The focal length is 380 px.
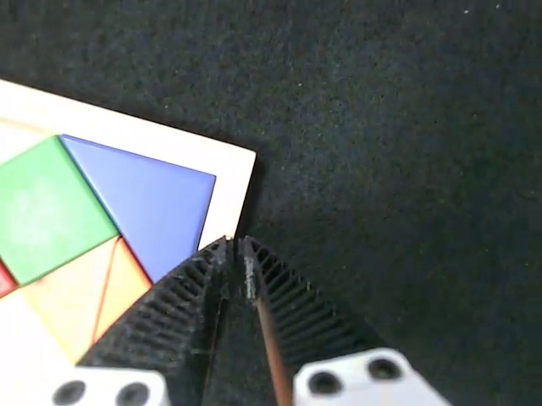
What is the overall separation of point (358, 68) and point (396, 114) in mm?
20

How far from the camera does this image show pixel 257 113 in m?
0.128

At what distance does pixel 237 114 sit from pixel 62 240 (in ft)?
0.225

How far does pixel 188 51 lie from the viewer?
0.125 metres

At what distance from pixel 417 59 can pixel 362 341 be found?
92 mm

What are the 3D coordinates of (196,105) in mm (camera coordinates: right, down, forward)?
(-23, -30, 127)

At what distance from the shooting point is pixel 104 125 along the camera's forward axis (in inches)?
4.79

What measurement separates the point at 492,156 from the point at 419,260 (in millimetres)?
44

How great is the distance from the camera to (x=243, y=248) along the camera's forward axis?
0.127 metres

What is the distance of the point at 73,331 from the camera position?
127mm

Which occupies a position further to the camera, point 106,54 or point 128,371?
point 106,54

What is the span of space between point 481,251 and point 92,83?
0.476ft

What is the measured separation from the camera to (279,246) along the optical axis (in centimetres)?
13.5

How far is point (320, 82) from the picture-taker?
0.127m

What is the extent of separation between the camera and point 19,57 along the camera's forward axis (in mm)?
123

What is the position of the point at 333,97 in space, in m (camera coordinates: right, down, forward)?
(0.022, -0.033, 0.128)

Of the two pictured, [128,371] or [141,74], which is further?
[141,74]

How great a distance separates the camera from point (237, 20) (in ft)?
0.406

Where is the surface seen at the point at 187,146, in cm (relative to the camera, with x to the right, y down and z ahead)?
(-2.5, -1.6, 12.4)
